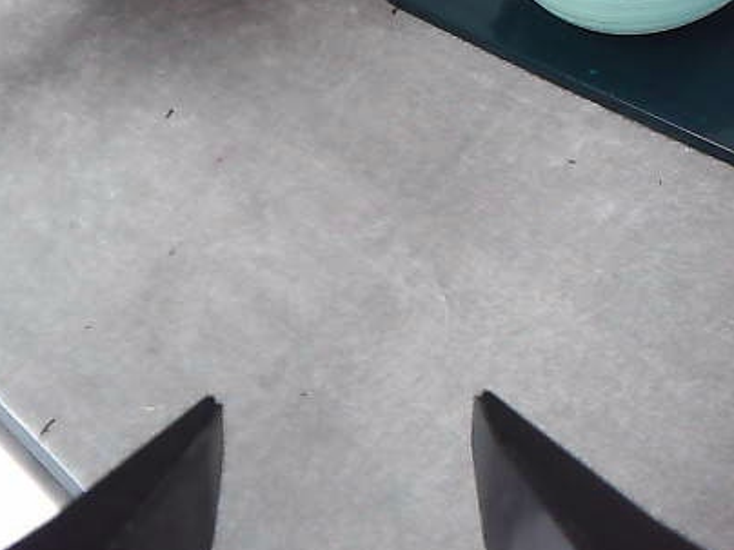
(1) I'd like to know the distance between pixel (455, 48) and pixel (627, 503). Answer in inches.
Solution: I get 12.1 in.
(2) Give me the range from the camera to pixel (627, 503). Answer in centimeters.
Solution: Pixel (627, 503) sits about 9.1 cm away.
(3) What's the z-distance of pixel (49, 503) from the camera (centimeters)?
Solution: I'd say 34.7 cm.
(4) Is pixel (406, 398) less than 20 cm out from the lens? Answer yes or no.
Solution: no
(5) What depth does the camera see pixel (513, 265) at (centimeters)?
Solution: Close to 32.5 cm.
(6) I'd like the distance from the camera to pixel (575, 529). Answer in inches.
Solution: 3.3 in or so.
